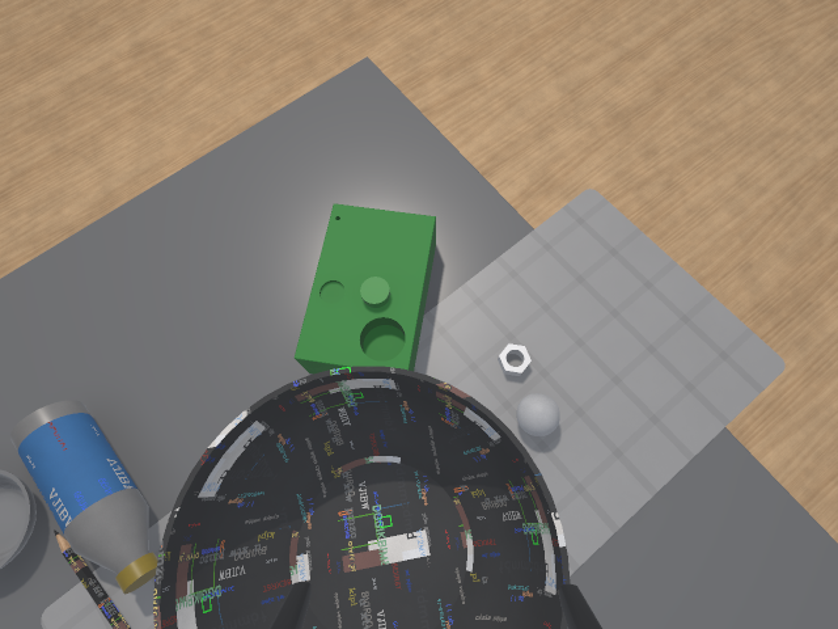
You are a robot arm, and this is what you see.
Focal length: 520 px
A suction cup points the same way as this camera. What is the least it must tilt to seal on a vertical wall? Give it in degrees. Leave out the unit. 70
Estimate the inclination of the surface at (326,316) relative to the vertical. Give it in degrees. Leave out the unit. 90
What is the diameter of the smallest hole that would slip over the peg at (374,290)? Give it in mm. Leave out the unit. 25
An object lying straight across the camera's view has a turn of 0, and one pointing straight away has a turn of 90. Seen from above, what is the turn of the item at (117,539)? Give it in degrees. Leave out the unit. 49
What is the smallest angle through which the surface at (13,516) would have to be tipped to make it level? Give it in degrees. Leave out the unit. 0
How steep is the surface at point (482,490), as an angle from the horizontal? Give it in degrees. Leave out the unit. 55
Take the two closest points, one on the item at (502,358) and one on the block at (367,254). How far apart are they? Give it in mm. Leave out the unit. 76
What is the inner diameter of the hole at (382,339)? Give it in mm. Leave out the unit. 39
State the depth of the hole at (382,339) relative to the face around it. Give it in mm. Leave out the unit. 20
